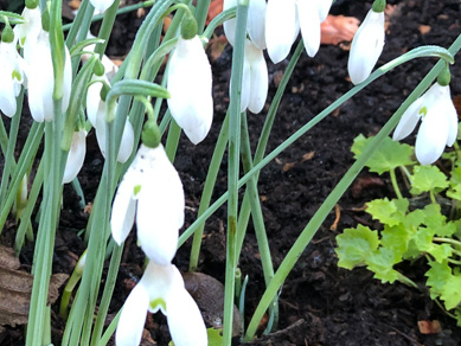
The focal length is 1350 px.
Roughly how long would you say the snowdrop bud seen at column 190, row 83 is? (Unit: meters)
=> 0.023 meters
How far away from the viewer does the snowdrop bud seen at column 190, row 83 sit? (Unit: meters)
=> 0.238 meters
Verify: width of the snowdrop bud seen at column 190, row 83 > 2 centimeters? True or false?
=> false
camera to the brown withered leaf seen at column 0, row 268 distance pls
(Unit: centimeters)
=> 31.8 centimeters
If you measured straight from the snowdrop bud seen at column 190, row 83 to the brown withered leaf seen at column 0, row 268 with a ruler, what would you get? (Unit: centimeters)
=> 9.7 centimeters
